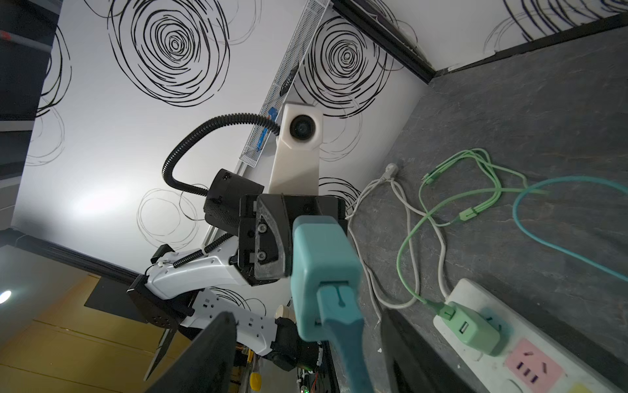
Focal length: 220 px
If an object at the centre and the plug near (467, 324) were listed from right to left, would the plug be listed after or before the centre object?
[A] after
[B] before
B
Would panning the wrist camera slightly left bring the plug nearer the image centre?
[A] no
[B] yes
A
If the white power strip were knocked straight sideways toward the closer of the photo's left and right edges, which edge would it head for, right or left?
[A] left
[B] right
B
